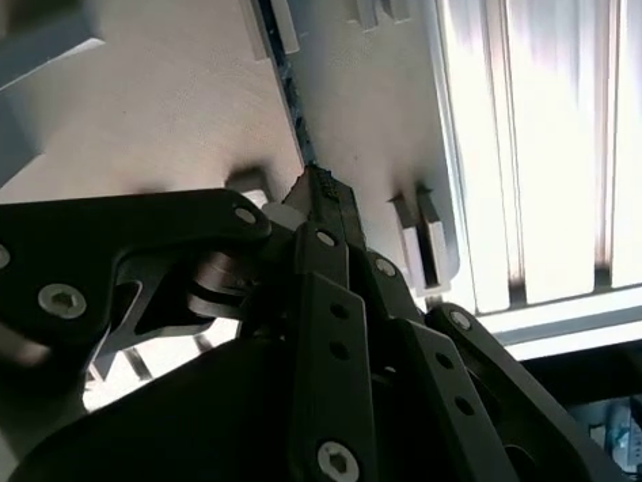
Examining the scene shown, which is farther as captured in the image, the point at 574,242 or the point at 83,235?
the point at 574,242

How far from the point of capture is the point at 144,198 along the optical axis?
0.104 metres

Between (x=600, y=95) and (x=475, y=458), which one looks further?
(x=600, y=95)

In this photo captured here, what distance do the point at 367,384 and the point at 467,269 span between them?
185 millimetres

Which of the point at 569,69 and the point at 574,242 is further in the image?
the point at 574,242

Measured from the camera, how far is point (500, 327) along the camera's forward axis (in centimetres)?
27.6

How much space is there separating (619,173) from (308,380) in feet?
0.676

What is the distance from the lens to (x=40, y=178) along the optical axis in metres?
0.217

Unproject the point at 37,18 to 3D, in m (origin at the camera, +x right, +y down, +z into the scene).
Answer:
(-0.102, -0.080, 0.185)

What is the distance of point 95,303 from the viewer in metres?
0.077

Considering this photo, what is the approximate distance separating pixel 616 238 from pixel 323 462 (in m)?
0.229

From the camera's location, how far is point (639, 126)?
0.727ft

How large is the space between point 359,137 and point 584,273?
0.130 m

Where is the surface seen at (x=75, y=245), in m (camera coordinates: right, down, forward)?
(-0.040, 0.001, 0.085)

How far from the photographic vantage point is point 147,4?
0.606 ft

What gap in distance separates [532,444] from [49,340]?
0.280 feet

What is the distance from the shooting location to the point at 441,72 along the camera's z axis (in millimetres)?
206

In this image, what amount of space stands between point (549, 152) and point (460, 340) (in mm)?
137

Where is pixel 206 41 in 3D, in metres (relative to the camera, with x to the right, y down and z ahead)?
(-0.042, -0.073, 0.192)

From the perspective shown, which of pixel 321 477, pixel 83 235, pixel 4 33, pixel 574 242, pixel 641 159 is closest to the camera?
pixel 321 477

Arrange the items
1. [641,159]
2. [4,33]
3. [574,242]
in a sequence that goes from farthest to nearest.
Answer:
[574,242] > [641,159] > [4,33]

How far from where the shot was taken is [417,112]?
21.0 centimetres

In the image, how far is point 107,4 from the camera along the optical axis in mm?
184
